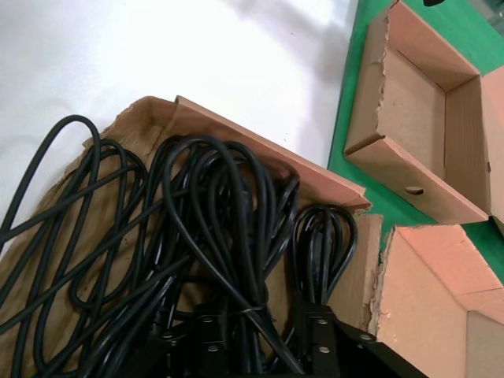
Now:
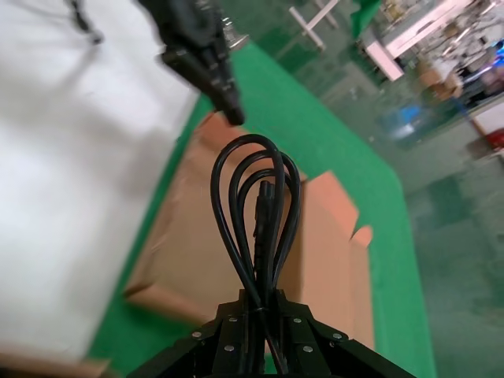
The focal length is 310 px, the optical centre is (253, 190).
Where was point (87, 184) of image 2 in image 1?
[294, 65]
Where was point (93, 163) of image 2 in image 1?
[295, 48]
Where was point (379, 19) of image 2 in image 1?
out of view
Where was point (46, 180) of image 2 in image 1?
[267, 58]
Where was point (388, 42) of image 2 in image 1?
out of view
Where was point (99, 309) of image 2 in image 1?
[322, 166]
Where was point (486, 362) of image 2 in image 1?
out of view
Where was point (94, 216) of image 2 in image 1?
[304, 92]
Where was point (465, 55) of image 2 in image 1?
out of view
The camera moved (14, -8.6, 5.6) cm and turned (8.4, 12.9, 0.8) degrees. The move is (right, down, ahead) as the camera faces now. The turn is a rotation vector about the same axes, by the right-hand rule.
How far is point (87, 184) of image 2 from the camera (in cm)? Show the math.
Same point in image 1: (294, 65)
Lens distortion: small
Corrected for the turn = (294, 65) rotated by (-8.4, -12.9, -0.8) degrees = (222, 116)
Parallax in x = 222 - 87 = 135 px
Pixels from centre = 222 - 253 = -31 px
Depth = (focal length · move right - pixels from centre · move ahead) / parallax = (310 · 14 - (-31) · 5.6) / 135 = (4340 - (-173.6)) / 135 = 4513.6 / 135 = 33.4 cm
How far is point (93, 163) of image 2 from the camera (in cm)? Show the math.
Same point in image 1: (295, 48)
Lens distortion: small
Corrected for the turn = (295, 48) rotated by (-8.4, -12.9, -0.8) degrees = (223, 100)
Parallax in x = 223 - 93 = 130 px
Pixels from centre = 223 - 253 = -30 px
Depth = (focal length · move right - pixels from centre · move ahead) / parallax = (310 · 14 - (-30) · 5.6) / 130 = (4340 - (-168)) / 130 = 4508 / 130 = 34.7 cm
